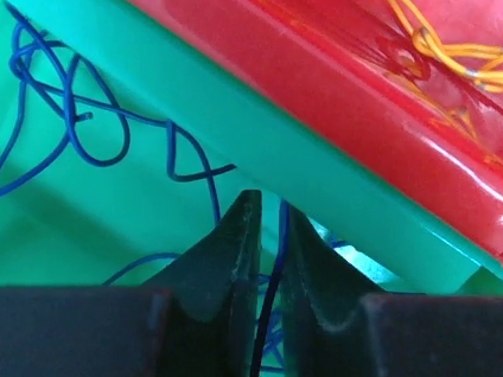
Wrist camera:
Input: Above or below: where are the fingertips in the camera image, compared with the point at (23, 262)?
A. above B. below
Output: A
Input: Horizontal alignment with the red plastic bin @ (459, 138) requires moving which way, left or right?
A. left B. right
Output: B
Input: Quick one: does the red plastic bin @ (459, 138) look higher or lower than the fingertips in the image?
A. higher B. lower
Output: A
